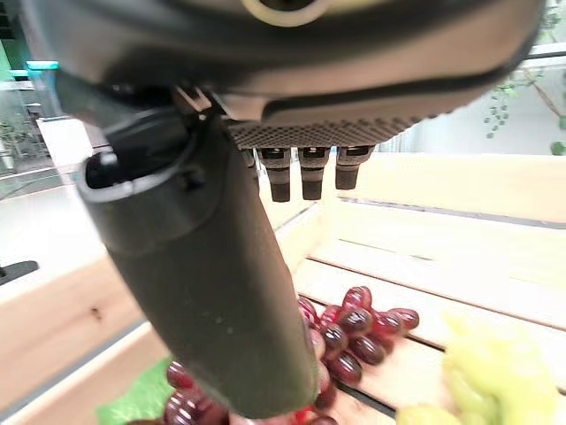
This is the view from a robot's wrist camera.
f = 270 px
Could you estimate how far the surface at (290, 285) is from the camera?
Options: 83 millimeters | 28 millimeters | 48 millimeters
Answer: 83 millimeters
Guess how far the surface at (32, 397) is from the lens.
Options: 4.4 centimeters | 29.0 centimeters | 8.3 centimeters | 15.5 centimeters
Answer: 15.5 centimeters
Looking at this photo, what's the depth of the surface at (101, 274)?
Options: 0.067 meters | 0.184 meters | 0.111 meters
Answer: 0.184 meters
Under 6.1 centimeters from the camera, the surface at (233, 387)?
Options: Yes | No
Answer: No
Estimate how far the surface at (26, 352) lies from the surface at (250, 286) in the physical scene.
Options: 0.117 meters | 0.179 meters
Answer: 0.179 meters
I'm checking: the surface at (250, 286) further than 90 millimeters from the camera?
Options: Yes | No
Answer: No
